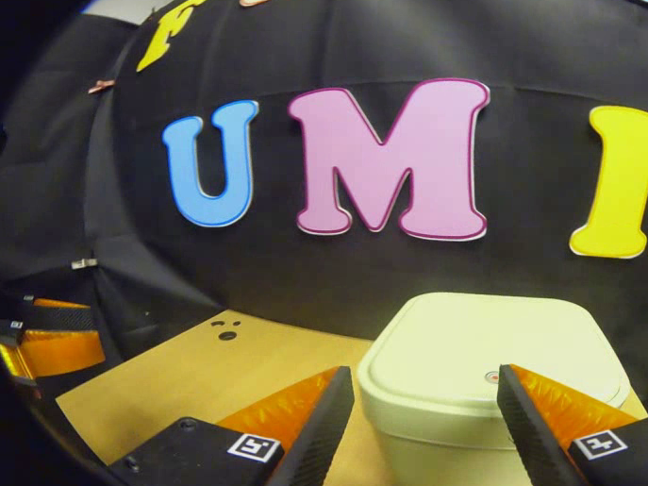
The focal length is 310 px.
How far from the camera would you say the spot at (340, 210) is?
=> ~0.56 m.
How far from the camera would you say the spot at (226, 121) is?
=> ~0.58 m.
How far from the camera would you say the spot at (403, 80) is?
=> ~0.42 m.
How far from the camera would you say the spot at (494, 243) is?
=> ~0.44 m.
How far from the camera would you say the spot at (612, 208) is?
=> ~0.31 m.
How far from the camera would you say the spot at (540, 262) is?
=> ~0.41 m.
